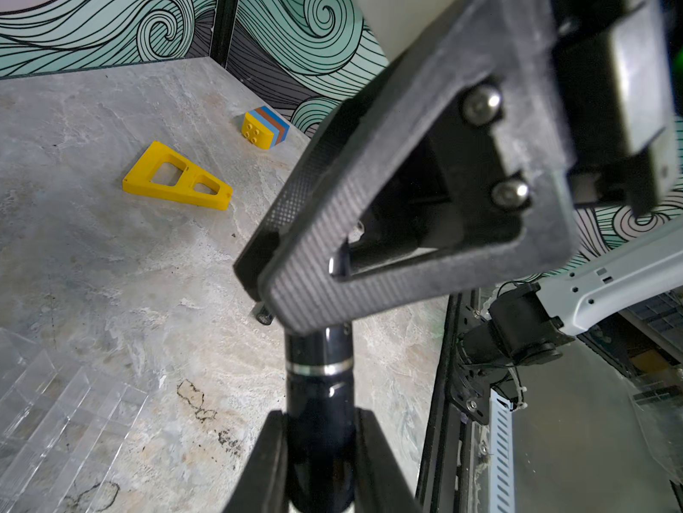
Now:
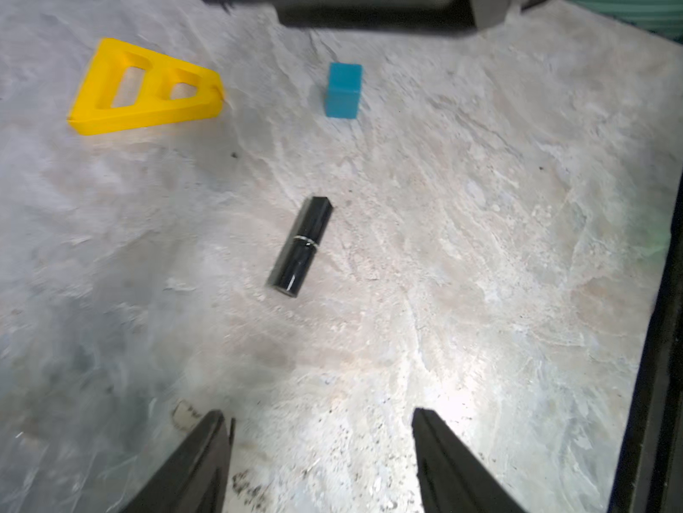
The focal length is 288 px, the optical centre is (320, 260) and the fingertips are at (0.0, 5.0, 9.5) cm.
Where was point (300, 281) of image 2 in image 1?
[273, 317]
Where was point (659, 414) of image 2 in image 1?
[441, 412]
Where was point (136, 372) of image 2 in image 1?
[152, 356]
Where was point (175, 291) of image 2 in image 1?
[187, 307]
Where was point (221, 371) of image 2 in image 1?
[215, 363]
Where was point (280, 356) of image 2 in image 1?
[255, 359]
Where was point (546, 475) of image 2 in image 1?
[395, 440]
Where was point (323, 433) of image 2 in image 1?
[279, 409]
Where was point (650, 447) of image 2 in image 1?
[438, 428]
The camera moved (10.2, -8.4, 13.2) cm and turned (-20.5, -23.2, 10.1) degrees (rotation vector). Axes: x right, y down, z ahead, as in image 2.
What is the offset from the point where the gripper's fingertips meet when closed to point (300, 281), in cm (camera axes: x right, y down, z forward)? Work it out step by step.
In image 1: (273, 317)
Lens distortion: small
With the camera's turn undone = (273, 317) rotated by (20.5, 23.2, -10.1) degrees = (394, 209)
Disparity in x = 394 - 300 = 94 px
Pixels from centre = 394 - 320 = 74 px
Depth = (focal length × move right - pixels from centre × move ahead) / disparity = (288 × 10.2 - 74 × 13.2) / 94 = (2937.6 - 976.8) / 94 = 1960.8 / 94 = 20.9 cm
Right of the camera = (x - centre x) × depth / focal length = (300 - 320) × 20.9 / 288 = -1.5 cm
Down from the camera = (y - centre y) × depth / focal length = (281 - 260) × 20.9 / 288 = 1.5 cm
Offset = (right, down, depth) - fingertips = (-1.5, 1.5, 20.9) - (0.0, 5.0, 9.5) = (-1.5, -3.5, 11.4) cm
Between the fingers? no
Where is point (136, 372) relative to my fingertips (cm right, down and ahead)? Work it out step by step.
In image 1: (152, 356)
Lens distortion: small
With the camera's turn undone = (152, 356) rotated by (20.5, 23.2, -10.1) degrees = (297, 258)
Disparity in x = 297 - 136 = 161 px
Pixels from centre = 297 - 320 = -23 px
Depth = (focal length × move right - pixels from centre × move ahead) / disparity = (288 × 10.2 - (-23) × 13.2) / 161 = (2937.6 - (-303.6)) / 161 = 3241.2 / 161 = 20.1 cm
Right of the camera ≈ -12.8 cm
Down from the camera ≈ 7.3 cm
Offset = (right, down, depth) - fingertips = (-12.8, 7.3, 20.1) - (0.0, 5.0, 9.5) = (-12.8, 2.3, 10.6) cm
Between the fingers? no
